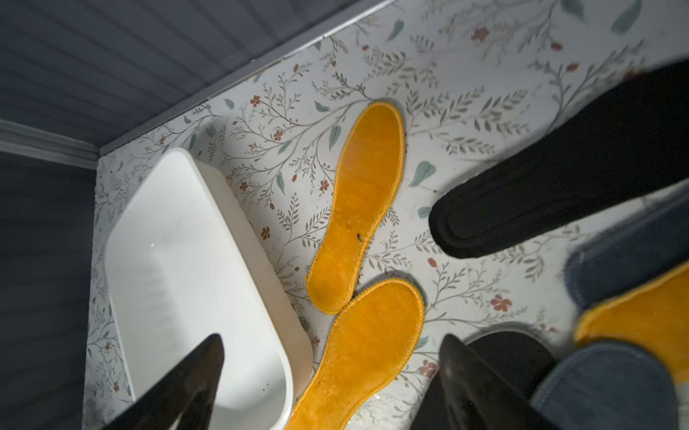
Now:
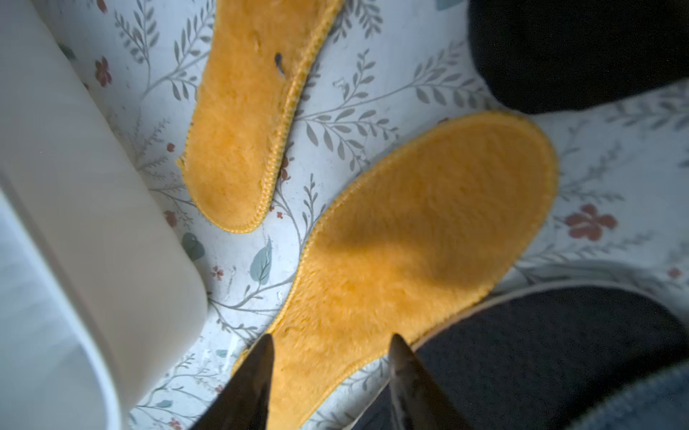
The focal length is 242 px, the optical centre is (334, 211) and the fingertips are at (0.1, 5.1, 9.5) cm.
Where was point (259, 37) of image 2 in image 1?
[350, 227]
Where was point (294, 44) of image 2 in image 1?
[365, 231]
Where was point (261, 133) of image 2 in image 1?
[349, 264]
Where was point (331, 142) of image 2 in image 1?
[381, 267]
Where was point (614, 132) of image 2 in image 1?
[497, 264]
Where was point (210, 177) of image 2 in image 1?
[320, 284]
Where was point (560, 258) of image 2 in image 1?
[494, 321]
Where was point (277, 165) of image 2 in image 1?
[356, 278]
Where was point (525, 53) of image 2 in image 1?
[453, 237]
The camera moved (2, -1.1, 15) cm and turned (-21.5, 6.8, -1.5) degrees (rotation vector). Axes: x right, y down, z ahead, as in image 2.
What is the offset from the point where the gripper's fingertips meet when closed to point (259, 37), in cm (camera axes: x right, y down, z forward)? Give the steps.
Same point in image 1: (350, 227)
Lens distortion: small, but non-square pixels can throw off triangulation
Depth by eye ≈ 10.9 cm
Right of the camera ≈ -3.4 cm
Down from the camera ≈ -7.3 cm
From the fingertips = (right, down, depth) − fingertips = (-3.4, -7.3, 10.9) − (0.1, 5.1, 9.5) = (-3.5, -12.4, 1.4) cm
Between the fingers? no
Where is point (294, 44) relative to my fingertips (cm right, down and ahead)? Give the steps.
Same point in image 1: (365, 231)
Lens distortion: small, but non-square pixels can throw off triangulation
Depth by eye ≈ 10.5 cm
Right of the camera ≈ -1.7 cm
Down from the camera ≈ -6.8 cm
From the fingertips = (right, down, depth) − fingertips = (-1.7, -6.8, 10.5) − (0.1, 5.1, 9.5) = (-1.8, -11.9, 1.0) cm
Between the fingers? no
